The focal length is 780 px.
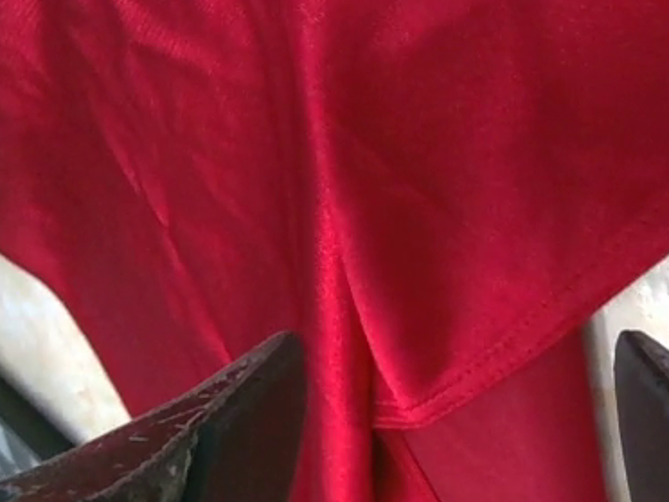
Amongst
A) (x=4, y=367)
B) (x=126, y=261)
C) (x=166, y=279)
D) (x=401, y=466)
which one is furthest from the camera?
(x=4, y=367)

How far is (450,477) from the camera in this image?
0.23 m

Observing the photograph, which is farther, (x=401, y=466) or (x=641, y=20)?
(x=401, y=466)

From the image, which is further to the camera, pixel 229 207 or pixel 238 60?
pixel 229 207

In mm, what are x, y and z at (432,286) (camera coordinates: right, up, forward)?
(24, -9, 186)

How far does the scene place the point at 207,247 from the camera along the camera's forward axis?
0.942ft

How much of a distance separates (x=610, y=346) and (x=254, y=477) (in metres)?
0.09

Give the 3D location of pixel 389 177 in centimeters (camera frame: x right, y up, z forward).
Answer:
(1.3, 1.7, 18.2)

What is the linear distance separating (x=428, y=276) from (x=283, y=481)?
0.07 m

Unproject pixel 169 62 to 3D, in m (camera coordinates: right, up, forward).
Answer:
(-0.050, 0.059, 0.255)

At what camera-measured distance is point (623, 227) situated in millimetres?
146

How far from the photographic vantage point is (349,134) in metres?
0.18

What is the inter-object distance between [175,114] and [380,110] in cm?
10.9

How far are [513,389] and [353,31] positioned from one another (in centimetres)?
9.5

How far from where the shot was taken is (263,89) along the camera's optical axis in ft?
0.73

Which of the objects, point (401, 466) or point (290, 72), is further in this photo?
point (401, 466)

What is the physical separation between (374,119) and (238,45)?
0.212ft

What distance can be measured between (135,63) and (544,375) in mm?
170

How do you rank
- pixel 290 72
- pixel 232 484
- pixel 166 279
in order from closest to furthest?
1. pixel 232 484
2. pixel 290 72
3. pixel 166 279

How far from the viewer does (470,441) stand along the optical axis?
217 millimetres

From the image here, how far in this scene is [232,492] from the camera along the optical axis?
106 millimetres

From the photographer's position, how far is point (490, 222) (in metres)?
0.17

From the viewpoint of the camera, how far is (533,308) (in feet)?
0.56
